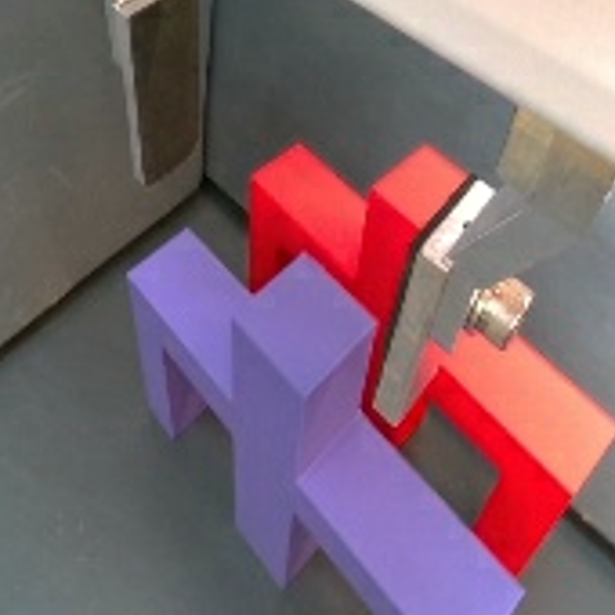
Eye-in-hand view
The estimated depth of the spot at pixel (229, 363) from the camera is 20 cm.
The estimated depth of the spot at pixel (464, 406) from the camera is 20 cm.
The estimated depth of the spot at pixel (88, 562) from the camera is 22 cm.
The estimated depth of the spot at pixel (349, 334) from the camera is 16 cm.
The estimated depth of the spot at pixel (396, 501) from the camera is 17 cm.
